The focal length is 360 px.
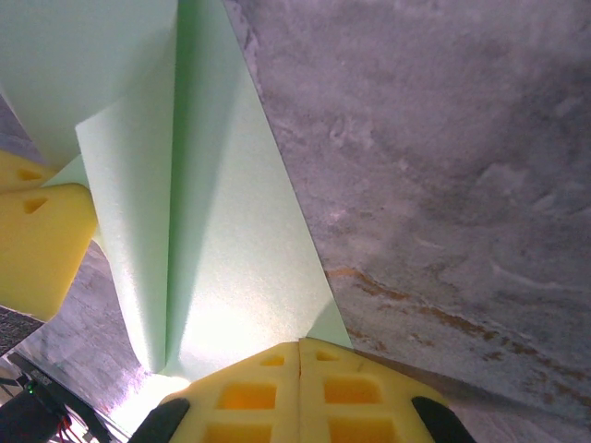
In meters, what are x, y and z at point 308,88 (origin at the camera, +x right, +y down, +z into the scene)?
(0.002, -0.021, 0.058)

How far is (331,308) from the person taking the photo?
8.0 centimetres

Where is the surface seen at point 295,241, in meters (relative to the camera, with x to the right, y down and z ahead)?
(0.000, 0.004, 0.076)

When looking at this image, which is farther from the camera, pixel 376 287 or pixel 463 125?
pixel 376 287

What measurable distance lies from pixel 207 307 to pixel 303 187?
0.060 m

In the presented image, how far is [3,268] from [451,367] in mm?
106

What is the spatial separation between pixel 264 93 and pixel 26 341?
0.424 metres

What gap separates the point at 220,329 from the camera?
0.371 ft

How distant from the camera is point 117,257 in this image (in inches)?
3.87

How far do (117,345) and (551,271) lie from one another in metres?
0.197

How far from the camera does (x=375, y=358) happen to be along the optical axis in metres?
0.080

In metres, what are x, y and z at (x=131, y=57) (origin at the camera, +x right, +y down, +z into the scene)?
(-0.035, -0.035, 0.076)

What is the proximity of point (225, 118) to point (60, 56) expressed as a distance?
5.5 centimetres

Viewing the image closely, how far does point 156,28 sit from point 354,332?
74mm

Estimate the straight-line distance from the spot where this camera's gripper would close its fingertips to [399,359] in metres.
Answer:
0.028

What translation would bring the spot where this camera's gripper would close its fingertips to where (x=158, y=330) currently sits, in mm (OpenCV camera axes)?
(-49, 3, 32)

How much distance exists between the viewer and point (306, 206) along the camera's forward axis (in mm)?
70

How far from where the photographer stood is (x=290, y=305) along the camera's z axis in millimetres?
87

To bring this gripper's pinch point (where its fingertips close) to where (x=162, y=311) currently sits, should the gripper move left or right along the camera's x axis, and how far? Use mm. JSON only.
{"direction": "left", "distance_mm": 45}

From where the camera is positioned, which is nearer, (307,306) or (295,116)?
(295,116)

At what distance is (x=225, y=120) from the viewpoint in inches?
2.76

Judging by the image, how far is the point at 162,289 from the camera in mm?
110

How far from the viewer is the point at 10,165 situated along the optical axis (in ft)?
0.344

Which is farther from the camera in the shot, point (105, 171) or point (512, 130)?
point (105, 171)

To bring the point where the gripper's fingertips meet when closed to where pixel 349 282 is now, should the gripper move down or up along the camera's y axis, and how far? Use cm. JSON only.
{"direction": "up", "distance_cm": 2.3}
